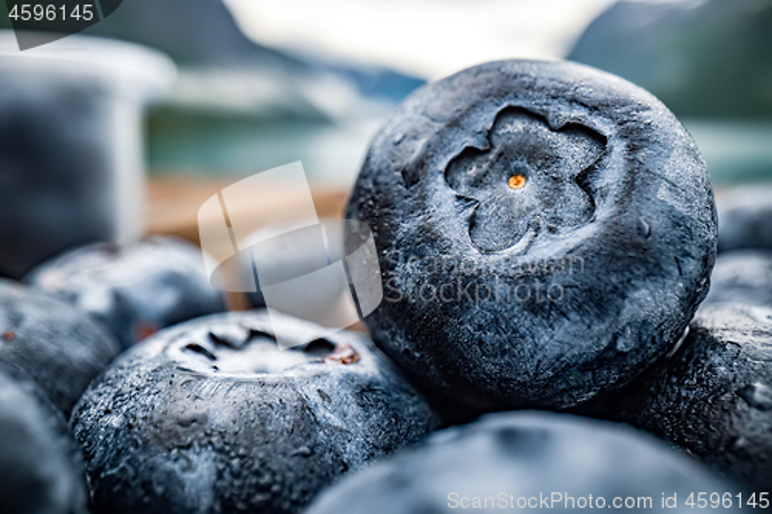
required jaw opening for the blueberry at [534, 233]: 0.6 inches.
